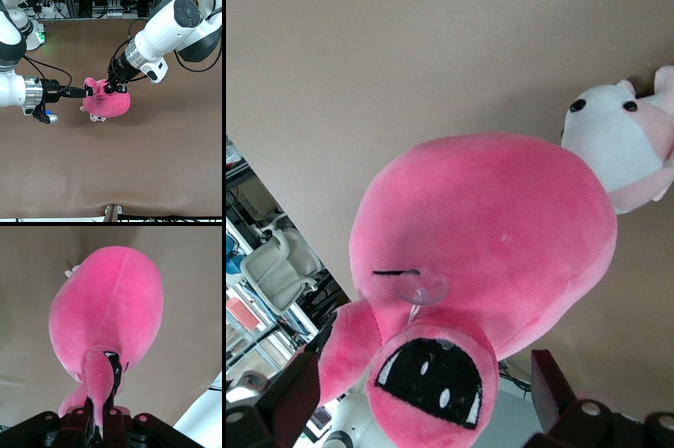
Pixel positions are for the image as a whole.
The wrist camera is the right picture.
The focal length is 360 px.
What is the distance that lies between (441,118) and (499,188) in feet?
1.442

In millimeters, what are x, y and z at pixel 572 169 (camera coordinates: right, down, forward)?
(69, -31, 203)

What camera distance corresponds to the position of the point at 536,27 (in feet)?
1.389

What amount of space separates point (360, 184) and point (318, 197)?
0.824 feet

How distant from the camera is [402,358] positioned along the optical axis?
6.42 inches

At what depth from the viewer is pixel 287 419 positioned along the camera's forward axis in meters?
0.119

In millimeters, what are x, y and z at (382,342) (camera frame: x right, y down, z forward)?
(-37, 65, 197)

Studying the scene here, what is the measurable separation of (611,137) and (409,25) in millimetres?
374

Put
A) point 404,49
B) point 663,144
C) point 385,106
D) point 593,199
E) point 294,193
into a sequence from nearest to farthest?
1. point 593,199
2. point 663,144
3. point 404,49
4. point 385,106
5. point 294,193

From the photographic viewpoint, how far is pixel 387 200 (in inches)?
7.76

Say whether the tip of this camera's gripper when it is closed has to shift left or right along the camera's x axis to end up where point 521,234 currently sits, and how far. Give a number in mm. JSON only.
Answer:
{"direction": "right", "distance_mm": 47}

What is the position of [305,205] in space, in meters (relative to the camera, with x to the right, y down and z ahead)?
(-0.471, -0.059, 1.169)

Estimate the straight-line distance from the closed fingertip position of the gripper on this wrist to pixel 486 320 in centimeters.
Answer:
3.6

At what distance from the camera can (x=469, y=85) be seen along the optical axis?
0.527m

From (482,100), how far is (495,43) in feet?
0.271

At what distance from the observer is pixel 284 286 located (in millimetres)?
2203

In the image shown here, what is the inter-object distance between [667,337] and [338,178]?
0.787 meters

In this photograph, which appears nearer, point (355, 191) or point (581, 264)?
point (581, 264)

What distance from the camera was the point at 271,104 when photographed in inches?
35.54

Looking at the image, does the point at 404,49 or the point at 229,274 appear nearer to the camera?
the point at 404,49

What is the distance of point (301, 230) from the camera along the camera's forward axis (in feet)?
4.416

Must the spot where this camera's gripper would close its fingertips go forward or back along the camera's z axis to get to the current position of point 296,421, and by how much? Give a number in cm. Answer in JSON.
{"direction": "back", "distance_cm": 3.7}

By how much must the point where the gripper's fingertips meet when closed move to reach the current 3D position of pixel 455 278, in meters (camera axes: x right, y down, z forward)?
(0.014, -0.033, 0.016)

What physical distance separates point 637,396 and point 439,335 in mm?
745

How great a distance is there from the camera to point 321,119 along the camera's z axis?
0.813m

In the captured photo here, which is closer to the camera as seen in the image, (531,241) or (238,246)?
(531,241)

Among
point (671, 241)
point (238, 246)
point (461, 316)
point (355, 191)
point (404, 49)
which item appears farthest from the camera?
point (238, 246)
